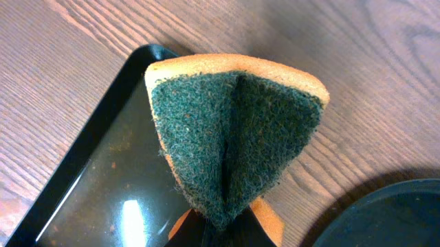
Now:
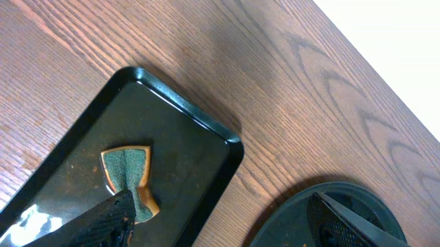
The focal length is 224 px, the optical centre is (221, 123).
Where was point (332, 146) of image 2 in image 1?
[422, 129]
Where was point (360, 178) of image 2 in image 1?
out of view
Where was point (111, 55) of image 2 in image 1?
[132, 37]
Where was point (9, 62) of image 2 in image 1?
[40, 56]
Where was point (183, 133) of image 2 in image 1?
hidden
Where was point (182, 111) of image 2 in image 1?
hidden
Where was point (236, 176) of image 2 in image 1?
[286, 171]
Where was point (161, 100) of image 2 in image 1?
hidden
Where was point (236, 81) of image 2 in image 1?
[279, 53]
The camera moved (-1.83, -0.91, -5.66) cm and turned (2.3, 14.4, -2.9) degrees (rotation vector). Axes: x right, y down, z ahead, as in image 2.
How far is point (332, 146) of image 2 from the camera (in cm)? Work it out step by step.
In image 1: (422, 129)
Lens distortion: small
Corrected for the turn = (422, 129) rotated by (-2.3, -14.4, 2.9) degrees = (337, 144)
Shift in x = 337 − 332 = 5 px, too small to triangulate
Estimated depth ≈ 39.9 cm
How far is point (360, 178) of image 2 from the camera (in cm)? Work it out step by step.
In image 1: out of view, so can't triangulate
Estimated depth ≈ 41.4 cm
